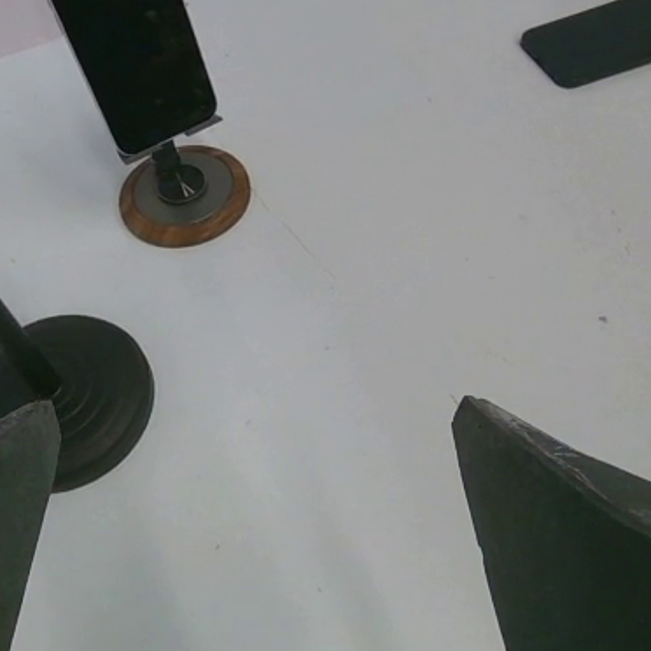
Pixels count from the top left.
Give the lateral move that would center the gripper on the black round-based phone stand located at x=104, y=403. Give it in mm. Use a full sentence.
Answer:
The sideways correction needed to align the end effector with the black round-based phone stand located at x=104, y=403 is 89 millimetres left.
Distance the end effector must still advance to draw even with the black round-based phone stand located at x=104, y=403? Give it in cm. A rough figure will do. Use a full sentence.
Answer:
To be level with the black round-based phone stand located at x=104, y=403, the gripper must still advance 14 centimetres.
